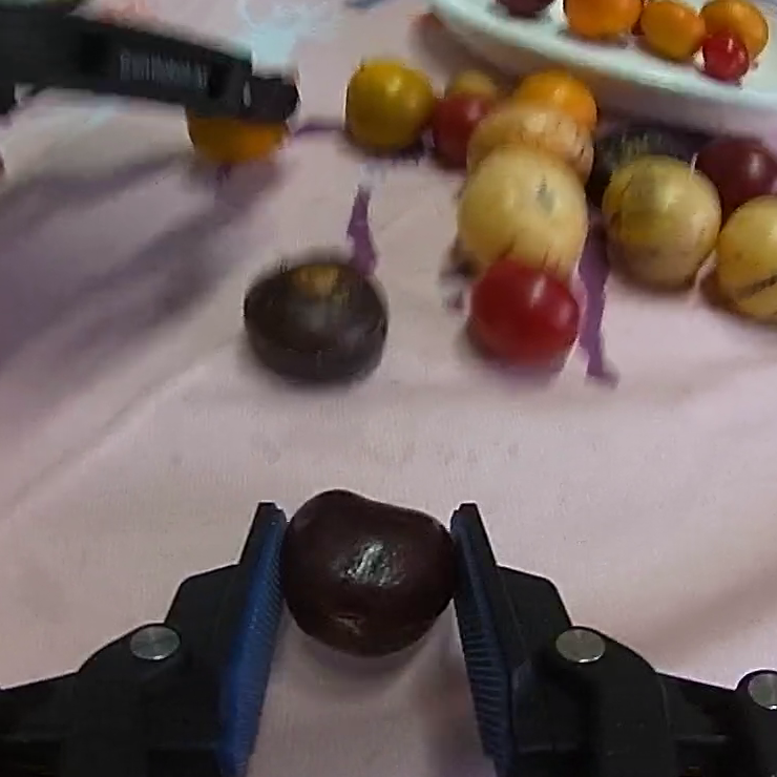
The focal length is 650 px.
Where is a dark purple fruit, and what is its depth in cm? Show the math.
Position in the image: (316, 321)
Edge pixels: (245, 320), (386, 320)
Size in pixels = 386 - 245 = 141 px
Real size ≈ 3.9 cm
Distance = focal length · real size / size in pixels = 650 · 3.9 / 141 = 18.0 cm
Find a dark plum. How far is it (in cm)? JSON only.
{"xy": [369, 573], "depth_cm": 10.5}
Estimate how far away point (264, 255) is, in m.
0.215
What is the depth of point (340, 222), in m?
0.228
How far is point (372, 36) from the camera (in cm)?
35.2
